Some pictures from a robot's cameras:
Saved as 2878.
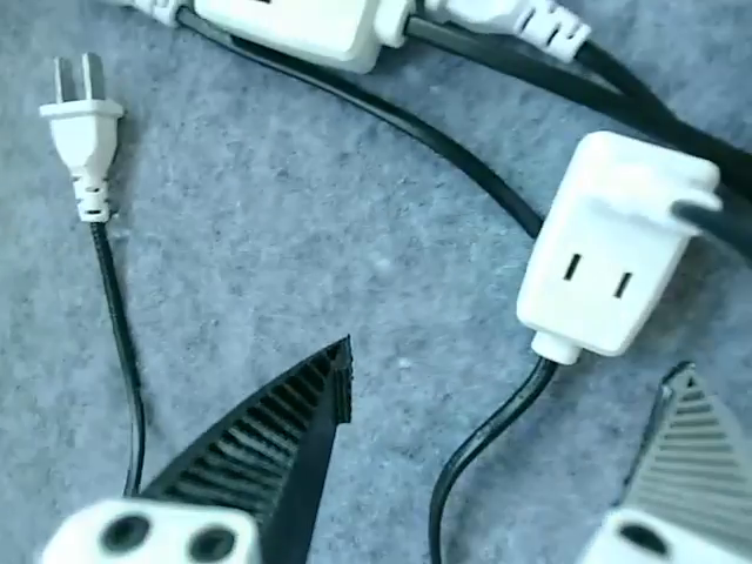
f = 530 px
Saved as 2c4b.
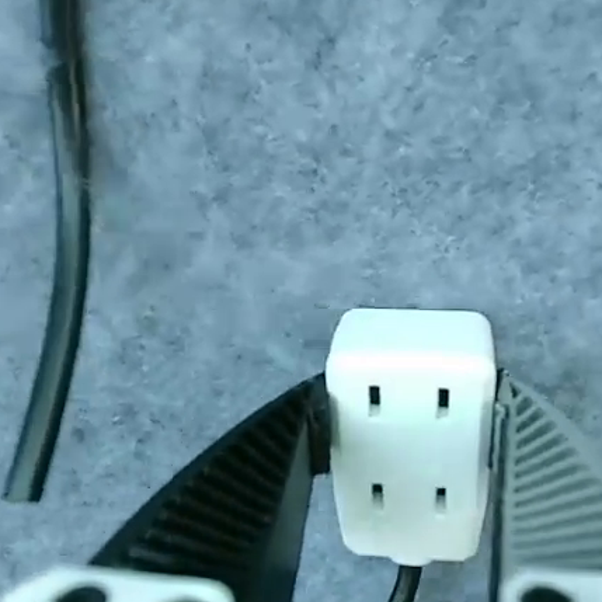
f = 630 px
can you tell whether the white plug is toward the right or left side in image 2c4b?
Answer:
right
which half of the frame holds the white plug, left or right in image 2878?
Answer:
right
